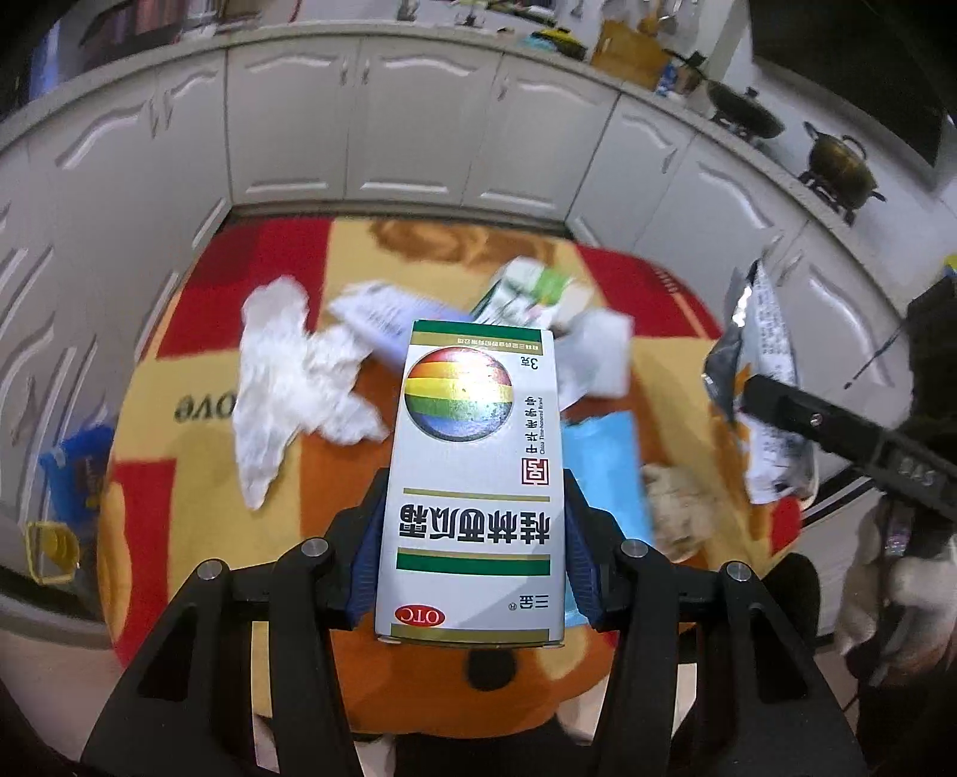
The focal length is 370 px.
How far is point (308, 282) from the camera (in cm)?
26.9
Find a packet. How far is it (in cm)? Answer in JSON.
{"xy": [755, 341], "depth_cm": 13.4}
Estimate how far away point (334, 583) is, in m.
0.068
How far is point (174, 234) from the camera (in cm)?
67.9
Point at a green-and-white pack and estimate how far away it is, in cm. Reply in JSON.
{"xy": [473, 529], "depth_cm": 9.4}
